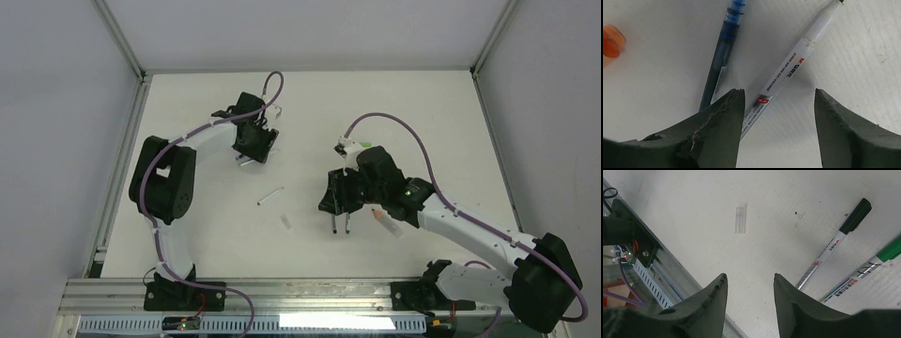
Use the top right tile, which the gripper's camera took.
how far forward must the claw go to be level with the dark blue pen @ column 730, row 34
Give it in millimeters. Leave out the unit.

18

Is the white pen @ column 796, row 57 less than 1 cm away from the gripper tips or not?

No

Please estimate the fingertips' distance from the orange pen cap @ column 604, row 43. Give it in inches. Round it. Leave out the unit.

4

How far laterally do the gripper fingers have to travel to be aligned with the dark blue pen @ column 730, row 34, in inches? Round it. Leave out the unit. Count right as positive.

-1

